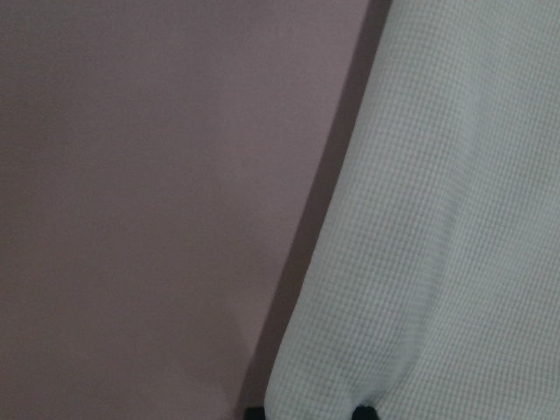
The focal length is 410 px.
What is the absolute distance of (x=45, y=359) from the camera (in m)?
0.15

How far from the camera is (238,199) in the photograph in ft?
0.53

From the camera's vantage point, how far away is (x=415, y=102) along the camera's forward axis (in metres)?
0.15

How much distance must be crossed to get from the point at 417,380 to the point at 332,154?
0.09 metres

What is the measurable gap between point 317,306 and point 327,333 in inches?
0.40

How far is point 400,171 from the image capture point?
0.491ft

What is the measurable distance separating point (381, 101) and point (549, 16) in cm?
8.4

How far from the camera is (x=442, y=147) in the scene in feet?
0.50

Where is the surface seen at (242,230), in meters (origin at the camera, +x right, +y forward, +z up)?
(-0.015, 0.160, -0.007)

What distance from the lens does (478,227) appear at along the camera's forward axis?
0.16 meters

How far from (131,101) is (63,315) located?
87mm

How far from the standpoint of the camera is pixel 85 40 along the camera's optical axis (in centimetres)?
16.0

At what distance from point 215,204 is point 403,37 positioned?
0.10 m

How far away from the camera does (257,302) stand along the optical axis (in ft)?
0.52

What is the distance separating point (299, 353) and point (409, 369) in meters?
0.04

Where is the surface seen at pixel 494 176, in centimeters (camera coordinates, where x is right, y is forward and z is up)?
(8.6, 16.4, 1.5)

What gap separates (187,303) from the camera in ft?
0.52

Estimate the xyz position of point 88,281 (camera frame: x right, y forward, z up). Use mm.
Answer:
(-74, 157, -27)
